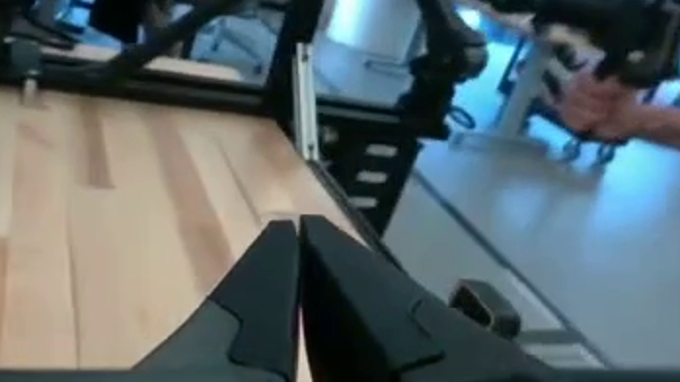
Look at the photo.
Query: I need to know which of the surface at [353, 162] and the surface at [318, 297] is farther from the camera.
Result: the surface at [353, 162]
Query: Work out how far the surface at [41, 158] is from the camera's viewpoint. Give it in millimeters.
Result: 550 millimetres
Query: Is the surface at [632, 225] or is the surface at [380, 320] the farther one from the camera?
Result: the surface at [632, 225]
Query: Find how much deeper the surface at [544, 209] is than the surface at [497, 324] in this image. Give it in millimeters.
Result: 2916 millimetres
